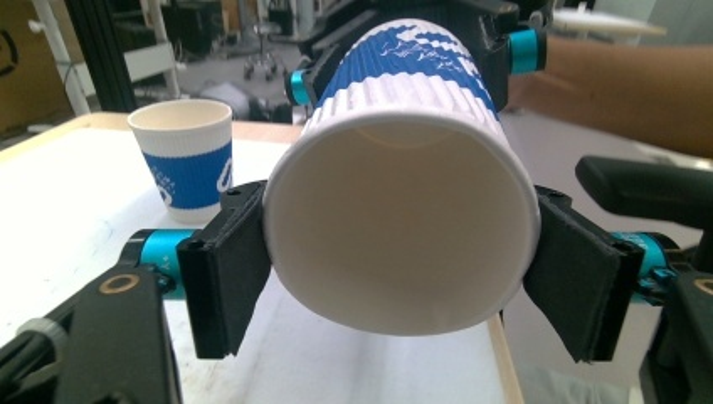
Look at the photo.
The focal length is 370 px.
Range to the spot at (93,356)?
5.0 cm
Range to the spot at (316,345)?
22.4 cm
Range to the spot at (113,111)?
121.1 cm
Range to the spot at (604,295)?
6.8 cm
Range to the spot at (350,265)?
9.1 cm
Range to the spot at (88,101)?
185.1 cm
